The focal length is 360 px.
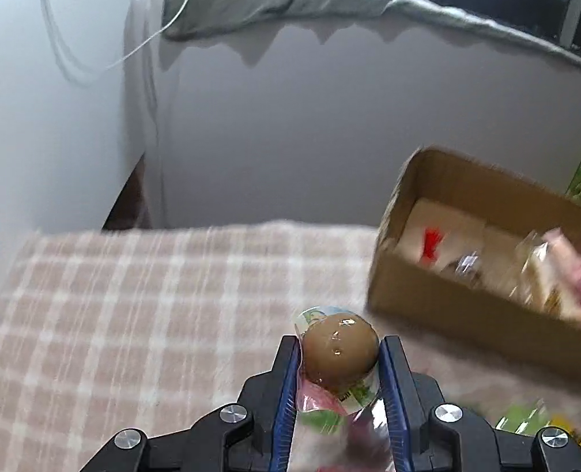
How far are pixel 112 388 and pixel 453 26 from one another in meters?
0.745

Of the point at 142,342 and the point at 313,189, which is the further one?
the point at 313,189

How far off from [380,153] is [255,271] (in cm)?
54.4

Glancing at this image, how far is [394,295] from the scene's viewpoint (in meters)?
0.229

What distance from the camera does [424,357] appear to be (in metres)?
0.221

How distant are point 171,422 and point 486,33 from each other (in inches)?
30.73

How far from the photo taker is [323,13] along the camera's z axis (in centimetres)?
53.8

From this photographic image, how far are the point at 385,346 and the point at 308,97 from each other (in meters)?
0.618

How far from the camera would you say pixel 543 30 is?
3.716 ft

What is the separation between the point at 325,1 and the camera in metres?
0.524

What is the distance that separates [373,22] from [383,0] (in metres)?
0.050

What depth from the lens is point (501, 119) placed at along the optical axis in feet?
2.207

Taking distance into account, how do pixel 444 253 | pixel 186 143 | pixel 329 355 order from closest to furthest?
1. pixel 329 355
2. pixel 444 253
3. pixel 186 143

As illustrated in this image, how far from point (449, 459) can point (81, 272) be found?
29.9 centimetres

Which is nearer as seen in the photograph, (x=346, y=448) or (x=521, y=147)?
(x=346, y=448)

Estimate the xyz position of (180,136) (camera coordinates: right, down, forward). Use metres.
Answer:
(-0.230, -0.205, 0.690)

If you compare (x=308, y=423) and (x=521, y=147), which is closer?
(x=308, y=423)

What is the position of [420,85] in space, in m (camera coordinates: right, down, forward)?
(0.250, -0.307, 0.631)

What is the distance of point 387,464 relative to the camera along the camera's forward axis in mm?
150

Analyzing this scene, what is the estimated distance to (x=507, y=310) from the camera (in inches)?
7.34

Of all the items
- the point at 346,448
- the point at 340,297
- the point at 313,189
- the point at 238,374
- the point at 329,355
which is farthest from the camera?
the point at 313,189

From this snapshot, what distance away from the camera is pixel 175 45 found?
0.567 meters

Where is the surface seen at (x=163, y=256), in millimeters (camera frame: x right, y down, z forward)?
(-107, 16, 286)
